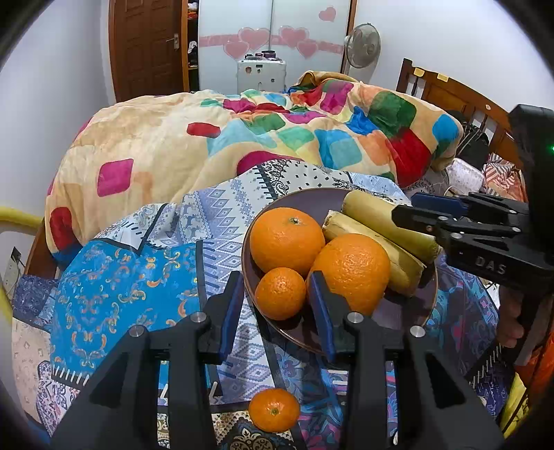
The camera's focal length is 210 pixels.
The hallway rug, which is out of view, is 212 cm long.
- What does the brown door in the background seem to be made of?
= Wood
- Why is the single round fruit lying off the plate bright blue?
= It isn't blue; that fruit is orange.
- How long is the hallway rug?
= 212 cm
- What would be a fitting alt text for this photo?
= A black gripper reaches over a plate of fruit on a patterned cloth, with a colourful bedspread behind.
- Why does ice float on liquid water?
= Ice floats because it is less dense than liquid water.
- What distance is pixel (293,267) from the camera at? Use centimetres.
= 15.5
